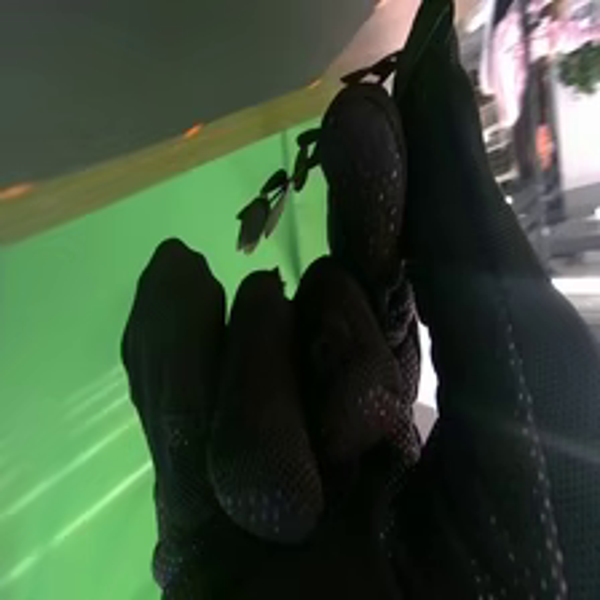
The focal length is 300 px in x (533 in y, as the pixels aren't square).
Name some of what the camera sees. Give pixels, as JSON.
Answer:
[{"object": "dark leafy sprig", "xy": [261, 215]}]

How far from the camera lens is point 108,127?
0.782 ft

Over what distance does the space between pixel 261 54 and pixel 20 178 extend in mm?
199

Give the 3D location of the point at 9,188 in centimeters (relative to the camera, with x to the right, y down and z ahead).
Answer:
(-23.4, -4.9, 24.0)

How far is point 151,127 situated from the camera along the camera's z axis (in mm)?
269

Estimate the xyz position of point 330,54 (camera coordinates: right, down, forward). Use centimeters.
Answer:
(3.0, -15.0, 33.1)

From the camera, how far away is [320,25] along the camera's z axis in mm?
268

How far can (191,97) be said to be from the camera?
26.3cm

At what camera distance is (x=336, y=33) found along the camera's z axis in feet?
0.971

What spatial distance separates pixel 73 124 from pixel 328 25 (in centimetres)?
20.8

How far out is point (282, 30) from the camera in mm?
247

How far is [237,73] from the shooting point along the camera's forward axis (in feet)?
0.885

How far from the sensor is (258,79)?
29.6 centimetres

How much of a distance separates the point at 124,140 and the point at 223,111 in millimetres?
96

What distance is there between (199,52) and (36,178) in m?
0.154
